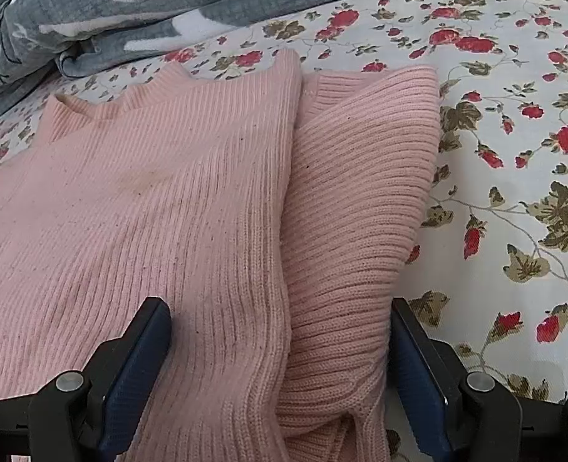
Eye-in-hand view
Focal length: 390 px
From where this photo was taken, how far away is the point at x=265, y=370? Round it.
9 centimeters

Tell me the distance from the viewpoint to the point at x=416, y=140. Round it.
13 centimeters

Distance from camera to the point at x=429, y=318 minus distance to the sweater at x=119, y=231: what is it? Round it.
-4 centimeters

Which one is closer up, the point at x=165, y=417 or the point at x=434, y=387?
the point at x=434, y=387

